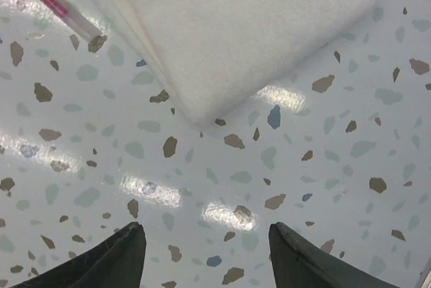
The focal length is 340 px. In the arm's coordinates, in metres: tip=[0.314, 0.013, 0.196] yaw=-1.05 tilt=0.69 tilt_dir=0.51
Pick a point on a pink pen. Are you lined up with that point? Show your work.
Pink pen: pixel (55, 6)
Going straight down, the gripper lands at: (206, 168)
Gap right in the picture ~ -0.131 m
Gap up in the picture ~ 0.145 m
Picture right, in the arm's axes = (cos(yaw), sin(yaw)) = (cos(-1.05), sin(-1.05)) = (0.498, -0.867)
Picture up, in the arm's axes = (-sin(yaw), cos(yaw)) = (0.867, 0.498)
Move = gap right * picture right + gap up * picture up = -0.131 * (0.498, -0.867) + 0.145 * (0.867, 0.498) = (0.060, 0.186) m
New position = tip + move = (0.314, 0.013) + (0.060, 0.186) = (0.374, 0.199) m
Length of the move = sqrt(0.060**2 + 0.186**2) = 0.195 m
Lined up (within 0.02 m)? 0.195 >= 0.02, so no
